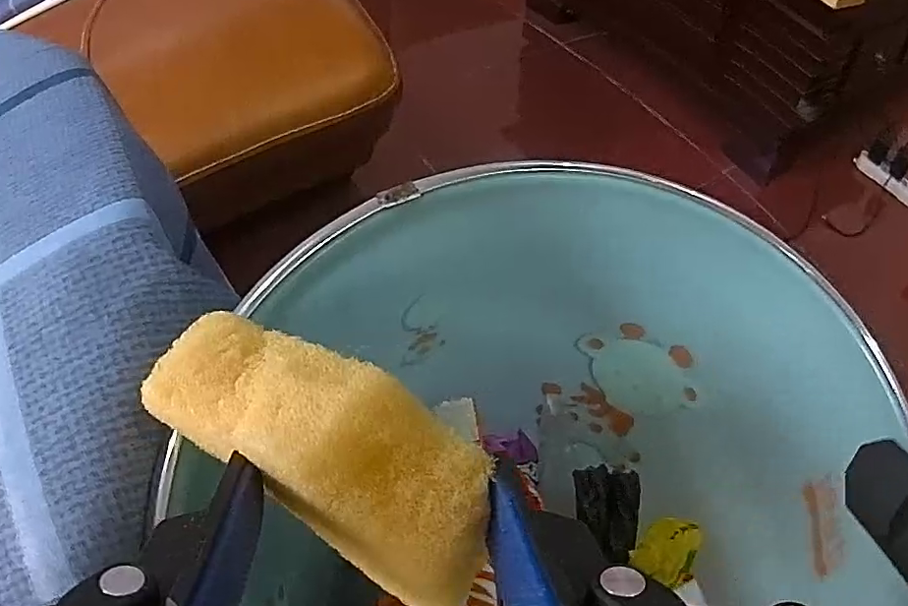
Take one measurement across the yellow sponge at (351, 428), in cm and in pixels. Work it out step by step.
Real size ~ 3.1 cm
Edge pixels: (290, 510), (390, 377)
Size in pixels = sqrt((390 - 290)**2 + (510 - 377)**2) = 166 px
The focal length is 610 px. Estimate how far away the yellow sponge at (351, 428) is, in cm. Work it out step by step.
Depth = focal length * real size / size in pixels = 610 * 3.1 / 166 = 11.4 cm
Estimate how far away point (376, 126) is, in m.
0.777
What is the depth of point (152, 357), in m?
0.152
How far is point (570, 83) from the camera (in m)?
1.177
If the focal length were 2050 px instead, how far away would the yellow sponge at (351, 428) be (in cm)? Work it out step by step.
Depth = focal length * real size / size in pixels = 2050 * 3.1 / 166 = 38.3 cm
